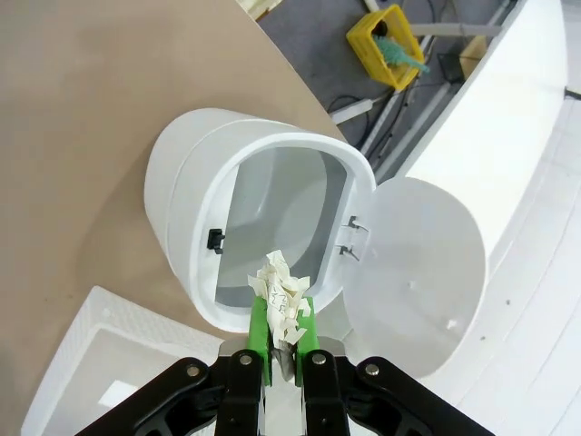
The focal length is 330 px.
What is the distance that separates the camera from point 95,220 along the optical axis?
0.822 feet

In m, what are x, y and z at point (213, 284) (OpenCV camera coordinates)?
(-0.044, 0.034, 0.187)

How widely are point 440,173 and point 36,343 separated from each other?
2.106 ft

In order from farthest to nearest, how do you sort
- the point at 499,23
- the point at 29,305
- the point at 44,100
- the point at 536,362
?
the point at 499,23 → the point at 536,362 → the point at 29,305 → the point at 44,100

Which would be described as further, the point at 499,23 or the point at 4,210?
the point at 499,23

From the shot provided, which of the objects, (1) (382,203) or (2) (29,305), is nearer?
(1) (382,203)

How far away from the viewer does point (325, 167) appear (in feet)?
0.829

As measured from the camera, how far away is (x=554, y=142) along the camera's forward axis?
1.328 meters

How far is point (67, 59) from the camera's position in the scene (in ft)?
0.612

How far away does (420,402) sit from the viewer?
0.079 meters

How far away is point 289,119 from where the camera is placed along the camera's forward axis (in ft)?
1.059

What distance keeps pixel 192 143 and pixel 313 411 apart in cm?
16.7

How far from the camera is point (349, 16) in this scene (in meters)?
1.300

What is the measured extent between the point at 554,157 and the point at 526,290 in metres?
0.748

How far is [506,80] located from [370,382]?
776 mm

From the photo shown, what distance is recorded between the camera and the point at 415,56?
1.396 m

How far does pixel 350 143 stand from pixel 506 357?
1.226m

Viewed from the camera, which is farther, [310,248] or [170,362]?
[170,362]

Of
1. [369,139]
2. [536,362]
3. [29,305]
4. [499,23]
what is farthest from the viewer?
[499,23]

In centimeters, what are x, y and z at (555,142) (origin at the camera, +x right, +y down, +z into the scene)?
(142.0, -44.6, 132.2)

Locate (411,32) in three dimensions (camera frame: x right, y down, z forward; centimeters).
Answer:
(56.9, -90.6, 129.3)

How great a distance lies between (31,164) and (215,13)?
0.197 meters

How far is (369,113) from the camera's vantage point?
1599mm
